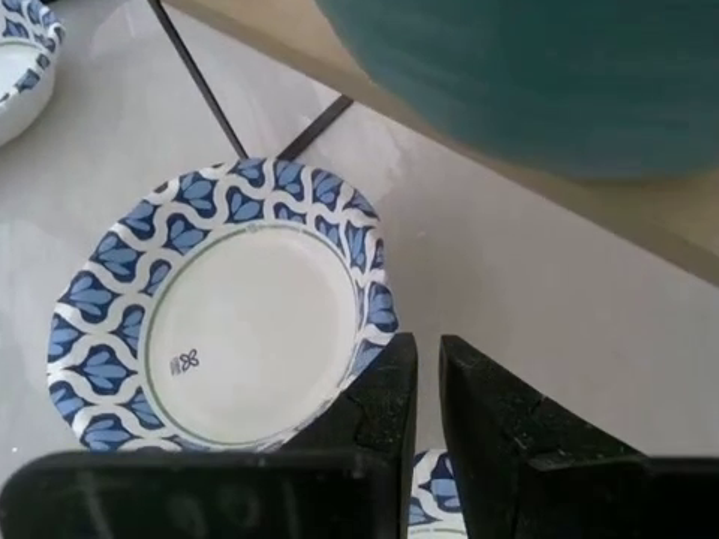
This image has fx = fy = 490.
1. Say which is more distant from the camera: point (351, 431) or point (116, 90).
point (116, 90)
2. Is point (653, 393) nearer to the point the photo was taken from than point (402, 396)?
no
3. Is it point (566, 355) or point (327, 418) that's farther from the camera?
point (566, 355)
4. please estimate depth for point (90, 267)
27.4 centimeters
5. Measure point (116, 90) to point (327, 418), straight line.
45.3 centimeters
